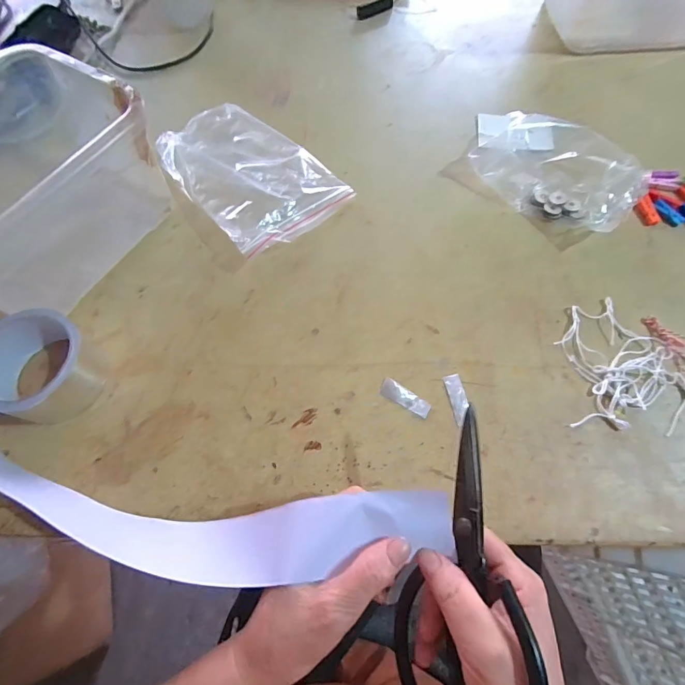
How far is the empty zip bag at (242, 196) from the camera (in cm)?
45.0
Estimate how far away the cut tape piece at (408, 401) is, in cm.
35.1
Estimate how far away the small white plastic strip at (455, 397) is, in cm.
35.0
